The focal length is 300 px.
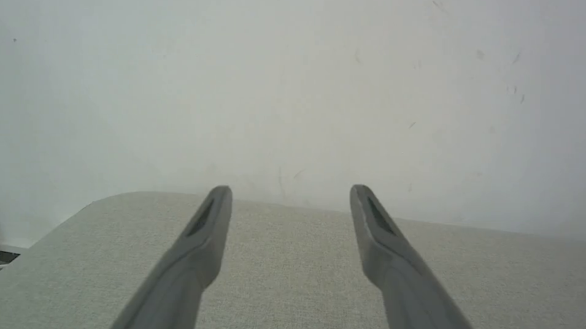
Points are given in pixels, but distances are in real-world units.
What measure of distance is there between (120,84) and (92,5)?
13.8cm

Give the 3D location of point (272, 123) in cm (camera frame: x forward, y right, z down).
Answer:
(57.3, -4.0, -7.8)

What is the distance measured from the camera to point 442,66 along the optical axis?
0.493m

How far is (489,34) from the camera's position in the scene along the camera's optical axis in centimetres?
46.2

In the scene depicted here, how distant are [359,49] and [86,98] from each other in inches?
20.48

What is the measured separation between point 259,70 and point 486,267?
0.446 meters

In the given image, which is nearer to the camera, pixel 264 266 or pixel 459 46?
pixel 264 266

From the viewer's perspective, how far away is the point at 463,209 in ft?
2.003

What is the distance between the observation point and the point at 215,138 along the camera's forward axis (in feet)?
1.969

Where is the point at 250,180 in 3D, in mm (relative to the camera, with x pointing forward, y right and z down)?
(636, -88, 33)

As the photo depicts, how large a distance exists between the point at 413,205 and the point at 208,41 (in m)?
0.502

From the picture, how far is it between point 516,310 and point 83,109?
74.9cm

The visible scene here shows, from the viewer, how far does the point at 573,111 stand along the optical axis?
505mm

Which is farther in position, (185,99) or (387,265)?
(185,99)

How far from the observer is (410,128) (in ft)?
1.799

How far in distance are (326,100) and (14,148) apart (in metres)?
0.675

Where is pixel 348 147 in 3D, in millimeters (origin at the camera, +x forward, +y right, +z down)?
(579, 107, -33)

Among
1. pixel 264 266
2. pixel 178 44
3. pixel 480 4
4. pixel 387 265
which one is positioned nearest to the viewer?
pixel 387 265

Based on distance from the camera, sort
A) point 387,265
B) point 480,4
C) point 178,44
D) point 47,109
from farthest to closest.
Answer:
point 47,109 → point 178,44 → point 480,4 → point 387,265

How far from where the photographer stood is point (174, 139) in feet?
1.999

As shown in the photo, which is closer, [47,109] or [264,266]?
[264,266]

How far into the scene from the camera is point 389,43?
0.484 meters

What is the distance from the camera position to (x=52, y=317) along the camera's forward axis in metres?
0.278
